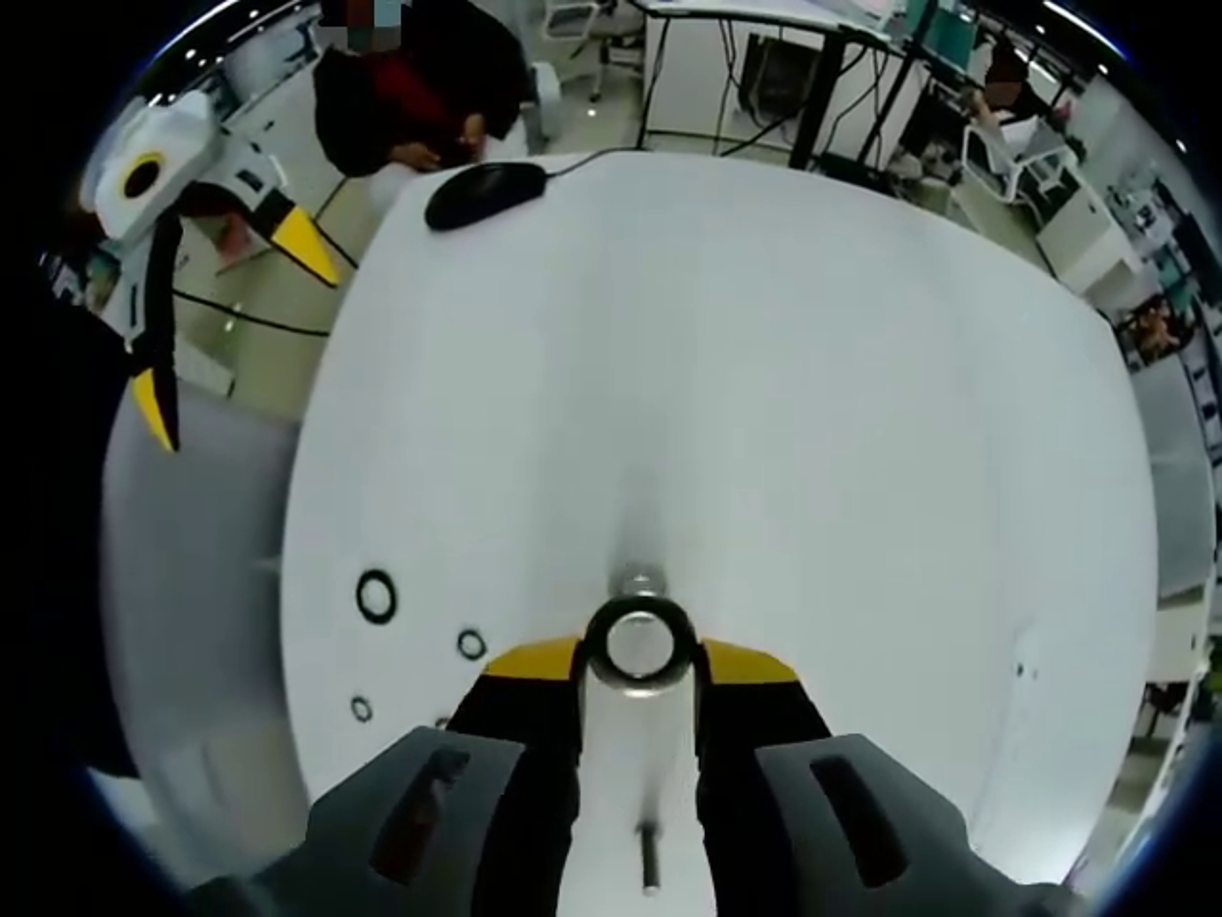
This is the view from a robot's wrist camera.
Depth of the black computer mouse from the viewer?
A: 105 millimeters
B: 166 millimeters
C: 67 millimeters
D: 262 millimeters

D

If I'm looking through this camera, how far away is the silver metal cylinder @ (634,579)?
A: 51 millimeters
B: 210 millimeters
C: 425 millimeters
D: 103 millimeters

B

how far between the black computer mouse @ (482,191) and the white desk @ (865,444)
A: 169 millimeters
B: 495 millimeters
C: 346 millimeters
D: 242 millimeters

C

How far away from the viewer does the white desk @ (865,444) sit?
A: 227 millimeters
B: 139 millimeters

A

